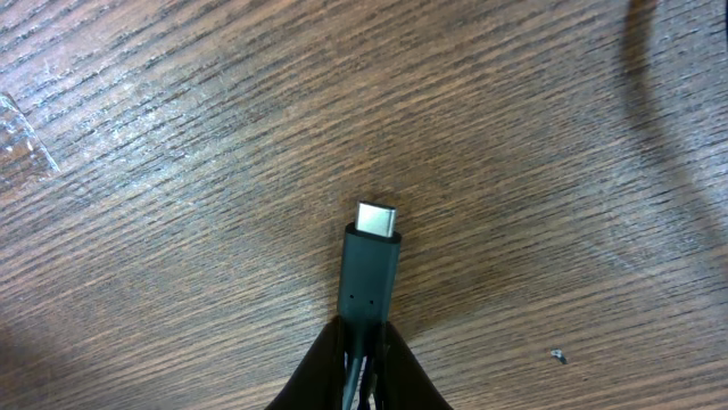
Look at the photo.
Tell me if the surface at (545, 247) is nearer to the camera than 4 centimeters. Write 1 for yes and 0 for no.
0
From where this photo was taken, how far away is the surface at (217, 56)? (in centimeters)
The camera is 7.1 centimeters from the surface at (217, 56).
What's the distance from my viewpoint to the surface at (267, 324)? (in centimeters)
9.7 centimeters or so.
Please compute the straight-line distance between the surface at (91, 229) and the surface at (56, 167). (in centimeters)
Somewhere around 1.6 centimeters.
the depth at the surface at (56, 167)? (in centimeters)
Its depth is about 8.2 centimeters.
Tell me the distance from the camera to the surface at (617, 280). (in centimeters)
About 8.6 centimeters from the camera.
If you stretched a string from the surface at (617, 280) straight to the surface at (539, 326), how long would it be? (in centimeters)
Around 2.1 centimeters, point to point.
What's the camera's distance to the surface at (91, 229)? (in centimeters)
I'd say 8.8 centimeters.
